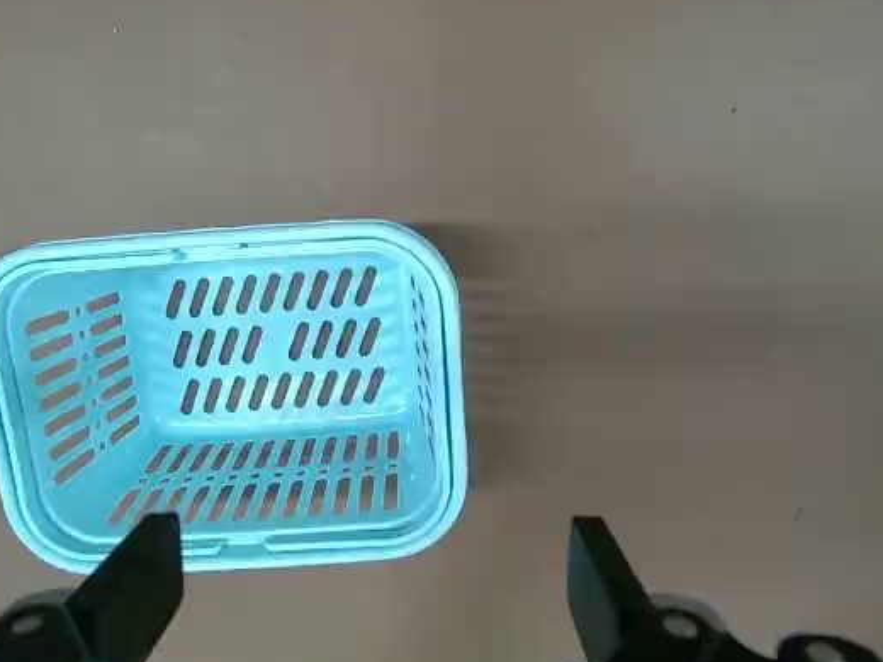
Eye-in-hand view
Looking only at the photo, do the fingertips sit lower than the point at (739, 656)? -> Nope.
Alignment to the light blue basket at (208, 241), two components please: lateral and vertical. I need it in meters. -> That's 0.127 m to the left and 0.062 m up.
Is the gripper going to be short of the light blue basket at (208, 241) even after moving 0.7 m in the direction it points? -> Nope.
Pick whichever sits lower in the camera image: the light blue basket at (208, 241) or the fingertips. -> In the camera image, the fingertips appear lower than the light blue basket at (208, 241).
